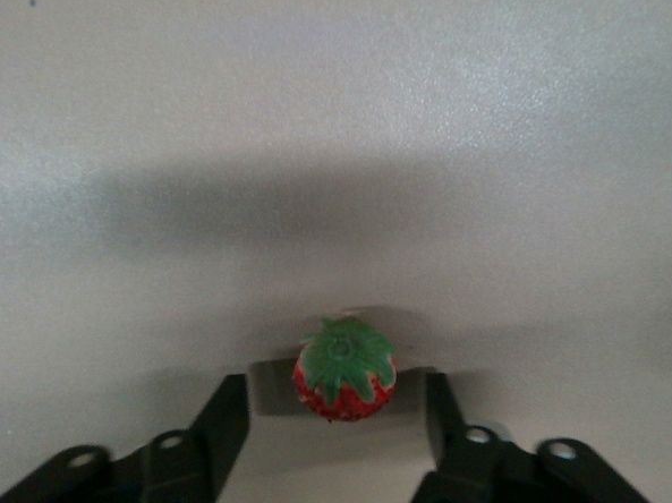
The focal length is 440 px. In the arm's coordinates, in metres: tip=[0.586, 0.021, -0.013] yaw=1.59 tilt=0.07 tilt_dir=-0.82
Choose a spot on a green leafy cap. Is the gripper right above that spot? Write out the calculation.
Green leafy cap: pixel (346, 376)
Spot straight below the gripper: (336, 392)
Gap right in the image: about 0.005 m
Gap up in the image: about 0.021 m
Image right, in the arm's axes = (cos(yaw), sin(yaw)) = (cos(1.59), sin(1.59)) = (-0.019, 1.000)
Image up, in the arm's axes = (-sin(yaw), cos(yaw)) = (-1.000, -0.019)
Move = gap right * image right + gap up * image up = 0.005 * (-0.019, 1.000) + 0.021 * (-1.000, -0.019) = (-0.021, 0.005) m
New position = tip + move = (0.586, 0.021) + (-0.021, 0.005) = (0.565, 0.026) m
Distance to move = sqrt((-0.021)^2 + 0.005^2) = 0.022 m
Lined up (within 0.02 m)? 0.022 >= 0.02, so no
